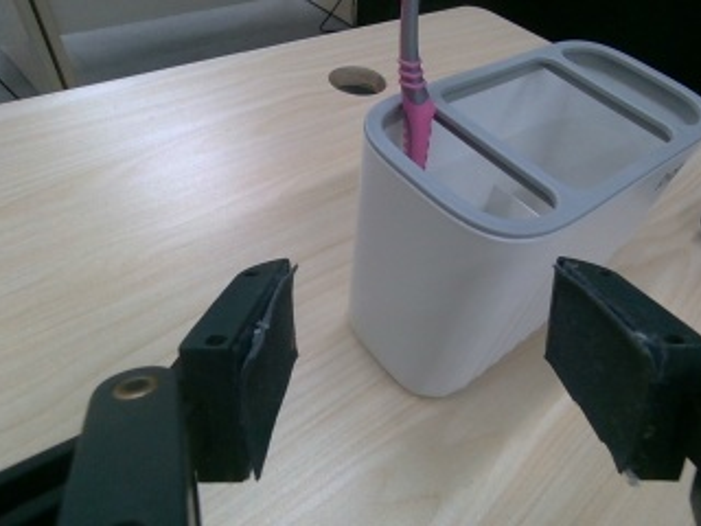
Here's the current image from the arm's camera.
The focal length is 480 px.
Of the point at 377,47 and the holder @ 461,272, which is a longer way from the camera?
The point at 377,47.
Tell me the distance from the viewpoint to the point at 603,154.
~22.7 cm.
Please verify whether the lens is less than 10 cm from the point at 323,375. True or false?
False.
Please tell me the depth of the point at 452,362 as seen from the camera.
~19.0 cm.
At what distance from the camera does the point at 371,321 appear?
~20.9 cm.
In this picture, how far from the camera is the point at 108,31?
~180.5 cm.
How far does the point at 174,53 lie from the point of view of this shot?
~176.6 cm.
